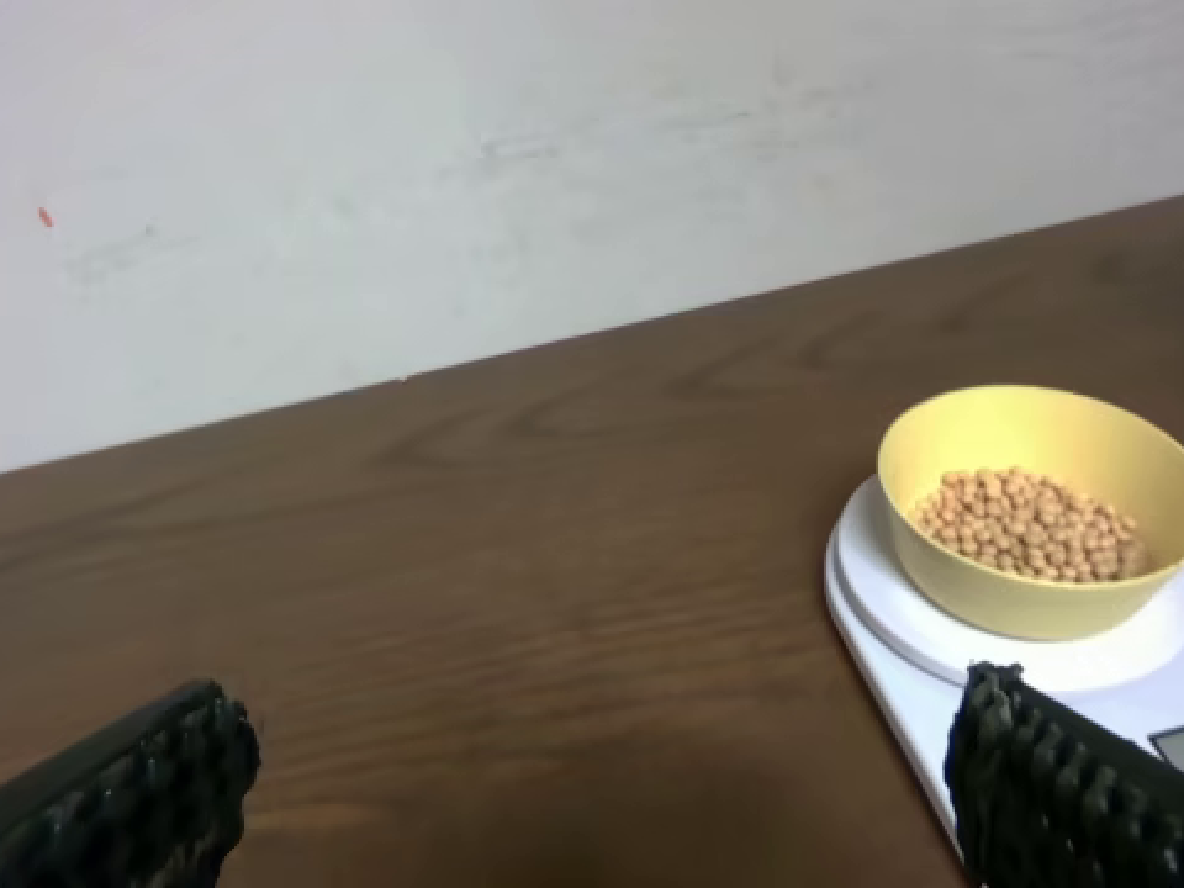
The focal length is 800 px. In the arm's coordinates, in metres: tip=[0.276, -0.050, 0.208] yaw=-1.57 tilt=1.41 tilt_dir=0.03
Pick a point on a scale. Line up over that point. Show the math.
Scale: at (921, 630)
Where the gripper would land: below the image
Offset right in the image ≈ 0.106 m
Offset up in the image ≈ 0.163 m
Image right, in the arm's axes = (cos(yaw), sin(yaw)) = (cos(-1.57), sin(-1.57)) = (0.001, -1.000)
Image up, in the arm's axes = (-sin(yaw), cos(yaw)) = (1.000, 0.001)
Move = offset right × image right + offset up × image up = 0.106 × (0.001, -1.000) + 0.163 × (1.000, 0.001) = (0.163, -0.106) m
Goal = tip + move = (0.276, -0.050) + (0.163, -0.106) = (0.439, -0.156) m
Length of the move = √(0.163² + (-0.106)²) = 0.194 m
Lined up before the move (within 0.02 m)? 0.194 ≥ 0.02, so no
